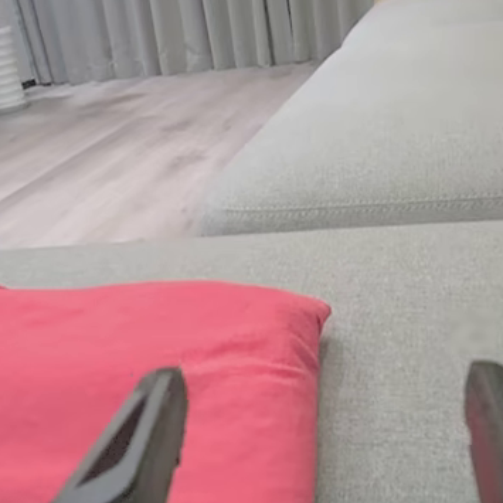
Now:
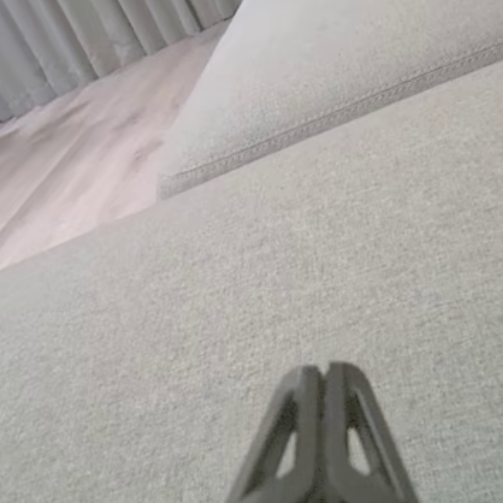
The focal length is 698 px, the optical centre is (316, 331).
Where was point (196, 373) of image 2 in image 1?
hidden
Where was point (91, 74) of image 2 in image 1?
[155, 69]
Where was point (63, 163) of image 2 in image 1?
[102, 143]
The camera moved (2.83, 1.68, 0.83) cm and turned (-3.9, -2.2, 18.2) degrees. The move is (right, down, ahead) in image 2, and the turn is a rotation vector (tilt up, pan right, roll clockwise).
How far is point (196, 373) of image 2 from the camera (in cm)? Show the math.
Match in image 1: hidden, so can't triangulate
Depth by eye ≈ 26.9 cm
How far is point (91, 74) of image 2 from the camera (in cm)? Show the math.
Match in image 1: (155, 69)
Lens distortion: small
Without the rotation = (155, 69) rotated by (3.9, 2.2, -18.2) degrees = (97, 78)
Parallax in x = 97 − 91 = 6 px, too small to triangulate
Depth by eye ≈ 376.0 cm
